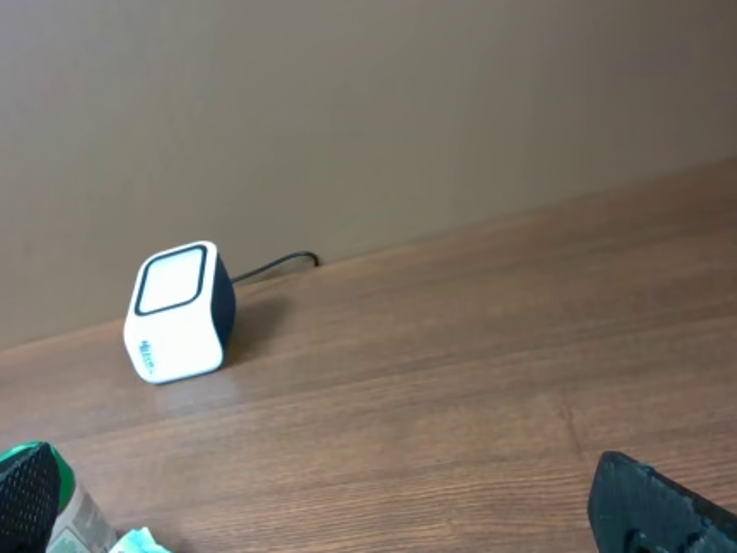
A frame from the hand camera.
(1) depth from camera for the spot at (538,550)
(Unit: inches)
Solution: 10.7 inches.
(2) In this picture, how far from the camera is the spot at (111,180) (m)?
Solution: 0.600 metres.
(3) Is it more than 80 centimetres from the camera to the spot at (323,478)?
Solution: No.
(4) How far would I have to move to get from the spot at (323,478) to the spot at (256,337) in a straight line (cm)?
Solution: 21.7 centimetres.
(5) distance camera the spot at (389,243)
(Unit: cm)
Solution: 63.5 centimetres.
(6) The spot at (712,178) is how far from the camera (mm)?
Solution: 563 millimetres.
